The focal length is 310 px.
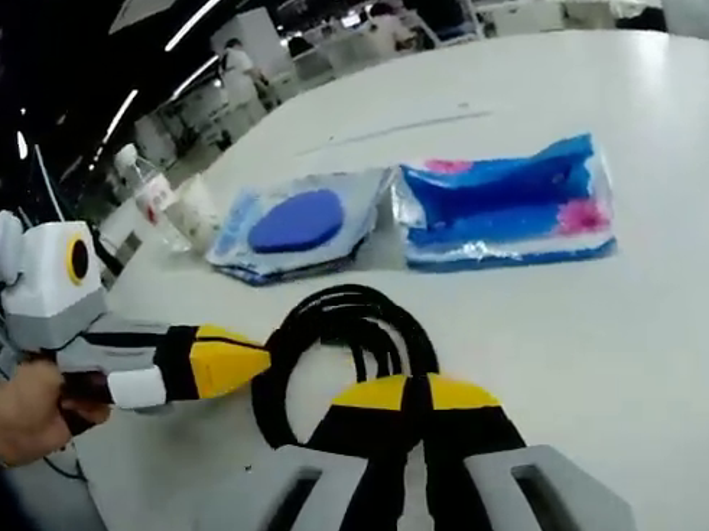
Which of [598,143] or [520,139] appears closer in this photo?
[598,143]

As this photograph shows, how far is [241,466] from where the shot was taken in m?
0.14

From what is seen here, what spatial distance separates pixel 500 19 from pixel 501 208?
2.92m

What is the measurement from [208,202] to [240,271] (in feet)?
0.40

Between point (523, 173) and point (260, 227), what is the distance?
24.2 cm

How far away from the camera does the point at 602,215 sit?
0.13m

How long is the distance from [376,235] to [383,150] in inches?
5.77

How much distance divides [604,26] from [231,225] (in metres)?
3.37

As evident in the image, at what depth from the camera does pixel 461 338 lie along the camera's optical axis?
14.3cm

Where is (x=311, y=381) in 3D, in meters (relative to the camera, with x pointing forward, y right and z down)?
(0.166, -0.027, 0.066)

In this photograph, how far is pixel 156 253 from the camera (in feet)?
1.58

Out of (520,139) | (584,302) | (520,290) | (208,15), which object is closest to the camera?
(584,302)

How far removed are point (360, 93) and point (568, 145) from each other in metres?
0.55

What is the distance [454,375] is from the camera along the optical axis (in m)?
0.13

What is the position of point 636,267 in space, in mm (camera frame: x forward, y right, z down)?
(111, 147, 5)

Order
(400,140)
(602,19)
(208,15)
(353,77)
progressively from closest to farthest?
(400,140) → (353,77) → (602,19) → (208,15)

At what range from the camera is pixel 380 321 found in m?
0.17

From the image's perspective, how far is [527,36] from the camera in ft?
1.68

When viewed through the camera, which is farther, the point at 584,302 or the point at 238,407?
the point at 238,407

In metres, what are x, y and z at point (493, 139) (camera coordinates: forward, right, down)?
(0.249, 0.128, -0.120)

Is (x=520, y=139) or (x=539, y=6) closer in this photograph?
(x=520, y=139)

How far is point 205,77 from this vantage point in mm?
4331

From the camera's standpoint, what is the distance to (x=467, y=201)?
0.586 feet
